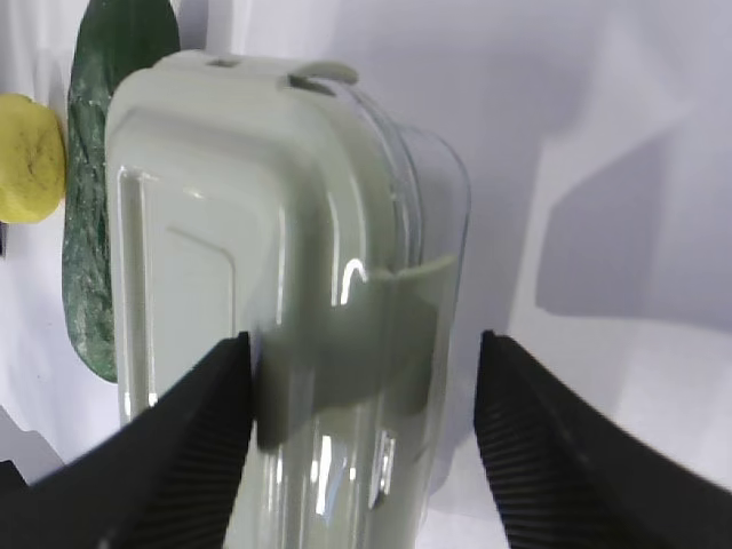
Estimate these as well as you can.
I want to know how far the surface at (175, 106) is from the camera. In metres, please. Digits only. 0.124
Which one is more in the foreground, the surface at (570, 515) or the lid clip at (378, 292)? surface at (570, 515)
Between the surface at (310, 137) and the surface at (594, 187), which is nearer the lens? surface at (310, 137)
Less than 0.38 metres from the camera: is that where the surface at (470, 388) is? Yep
How much farther from the viewer is the surface at (702, 386) than the surface at (135, 442) in metres? Digits only. 0.038
I'd like to know the distance between the surface at (594, 187) and the lid clip at (378, 292). In metres, please. Digits only. 0.059
